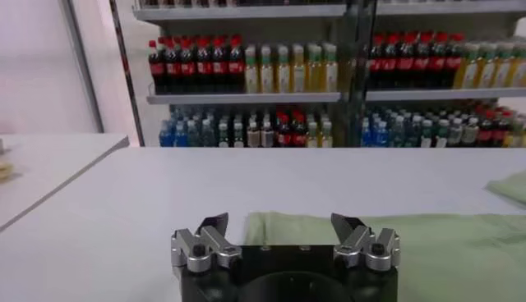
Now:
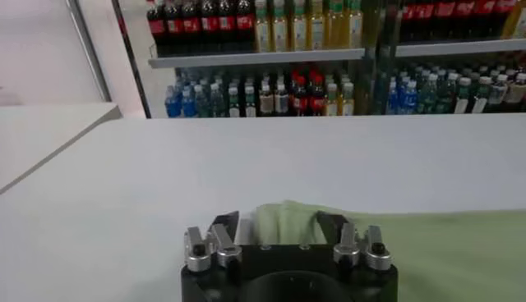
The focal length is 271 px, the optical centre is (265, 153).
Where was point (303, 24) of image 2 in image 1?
[287, 70]
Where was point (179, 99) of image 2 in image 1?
[172, 133]
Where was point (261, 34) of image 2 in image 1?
[250, 77]
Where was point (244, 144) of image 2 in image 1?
[237, 167]
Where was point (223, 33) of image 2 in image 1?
[217, 76]
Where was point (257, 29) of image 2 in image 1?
[247, 73]
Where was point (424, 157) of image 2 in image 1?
[372, 177]
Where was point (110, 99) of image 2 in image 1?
[103, 131]
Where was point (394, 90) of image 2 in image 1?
[367, 129]
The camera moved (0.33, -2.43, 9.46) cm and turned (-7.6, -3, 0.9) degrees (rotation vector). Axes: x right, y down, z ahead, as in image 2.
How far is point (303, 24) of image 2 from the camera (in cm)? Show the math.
Match in image 1: (287, 70)
Lens distortion: small
With the camera's turn undone = (287, 70) rotated by (7.6, 3, -0.9) degrees = (301, 28)
Disparity in y = 28 − 24 = 4 px, too small to triangulate
Depth by eye ≈ 104.9 cm
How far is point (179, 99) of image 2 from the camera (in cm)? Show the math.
Match in image 1: (172, 133)
Lens distortion: small
With the camera's turn undone = (172, 133) rotated by (7.6, 3, -0.9) degrees = (185, 98)
Disparity in x = 185 − 179 = 6 px, too small to triangulate
Depth by eye ≈ 122.8 cm
